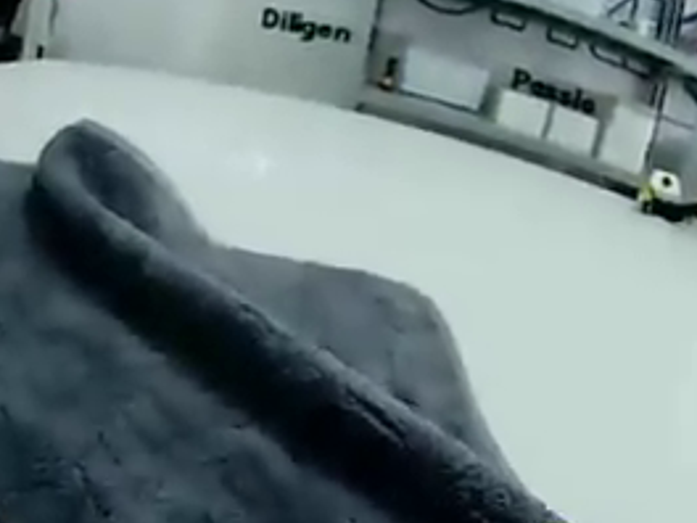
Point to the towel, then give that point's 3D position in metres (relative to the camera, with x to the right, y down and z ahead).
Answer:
(77, 389), at (-0.106, 0.052, 0.201)

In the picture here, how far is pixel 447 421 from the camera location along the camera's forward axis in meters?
0.249

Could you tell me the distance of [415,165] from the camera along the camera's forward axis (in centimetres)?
78.9

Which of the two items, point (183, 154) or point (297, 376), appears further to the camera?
point (183, 154)

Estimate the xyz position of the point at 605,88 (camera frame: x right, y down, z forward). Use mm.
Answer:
(1327, -856, 2539)

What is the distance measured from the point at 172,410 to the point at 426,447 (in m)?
0.098

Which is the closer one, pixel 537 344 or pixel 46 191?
pixel 46 191

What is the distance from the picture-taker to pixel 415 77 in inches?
92.62

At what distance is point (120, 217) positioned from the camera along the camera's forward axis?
0.281m

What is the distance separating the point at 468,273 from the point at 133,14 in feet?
8.645

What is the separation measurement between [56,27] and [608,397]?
2.950m

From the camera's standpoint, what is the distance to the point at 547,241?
0.593 m

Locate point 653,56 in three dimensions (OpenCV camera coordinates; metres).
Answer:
(1.578, -1.010, 2.405)

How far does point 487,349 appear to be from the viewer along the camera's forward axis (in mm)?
331

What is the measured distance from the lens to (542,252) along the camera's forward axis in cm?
55.1

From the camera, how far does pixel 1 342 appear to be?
0.212 m

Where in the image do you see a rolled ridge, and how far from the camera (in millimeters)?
(157, 244), 268 millimeters

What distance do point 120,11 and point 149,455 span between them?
9.275 ft

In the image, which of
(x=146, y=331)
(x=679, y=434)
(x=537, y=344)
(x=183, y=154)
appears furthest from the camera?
(x=183, y=154)
